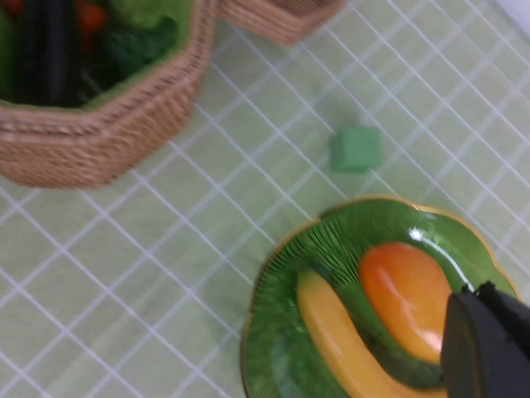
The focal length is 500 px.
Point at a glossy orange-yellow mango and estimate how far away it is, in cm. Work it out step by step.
Pixel: (403, 279)
Endpoints: (381, 320), (446, 279)
Span in the image = sqrt((446 - 381)^2 + (320 - 279)^2) = 77 px
True span ≈ 5.8 cm
Depth = focal length * true span / span in the image = 500 * 5.8 / 77 = 37.7 cm
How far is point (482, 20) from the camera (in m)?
0.550
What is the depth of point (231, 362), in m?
0.396
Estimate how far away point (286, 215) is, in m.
0.434
